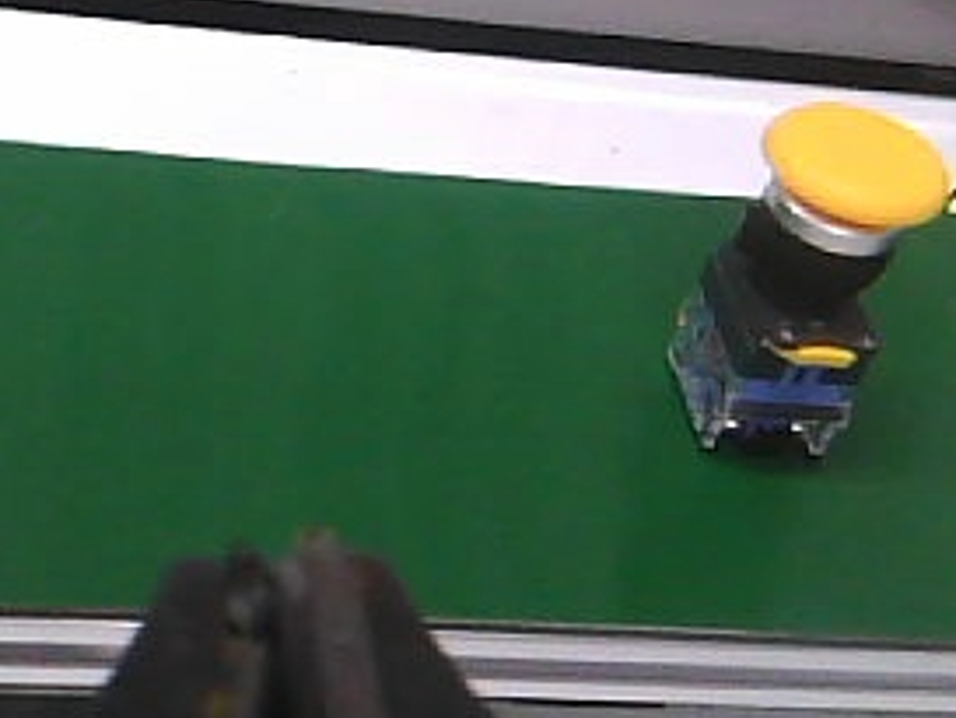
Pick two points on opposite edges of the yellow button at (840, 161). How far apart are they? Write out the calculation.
Actual size ≈ 3.8 cm
Opposite edges: (764, 136), (947, 197)
Size in pixels = √((947 − 764)² + (197 − 136)²) = 193 px
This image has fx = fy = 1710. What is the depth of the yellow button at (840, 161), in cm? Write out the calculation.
Depth = focal length × actual size ÷ size in pixels = 1710 × 3.8 ÷ 193 = 33.7 cm
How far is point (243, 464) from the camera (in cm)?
36.4
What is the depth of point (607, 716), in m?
0.418
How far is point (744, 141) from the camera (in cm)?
62.3
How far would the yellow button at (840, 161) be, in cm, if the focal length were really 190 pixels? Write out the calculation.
Depth = focal length × actual size ÷ size in pixels = 190 × 3.8 ÷ 193 = 3.7 cm
